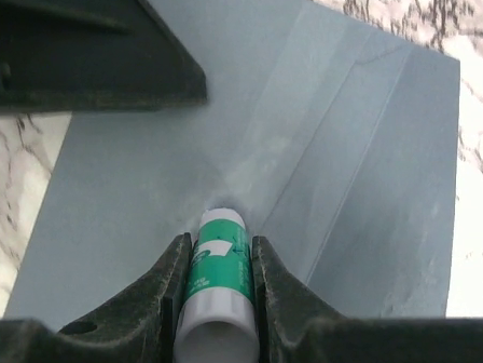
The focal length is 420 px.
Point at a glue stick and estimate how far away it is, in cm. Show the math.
Location: (217, 344)
Opposite edges: (184, 298), (252, 298)
Apparent size = 252 - 184 = 68 px
True size ≈ 1.7 cm
Depth = focal length * true size / apparent size = 420 * 1.7 / 68 = 10.5 cm
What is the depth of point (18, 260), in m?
0.17
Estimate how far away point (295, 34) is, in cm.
15.7
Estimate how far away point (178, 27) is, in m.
0.16
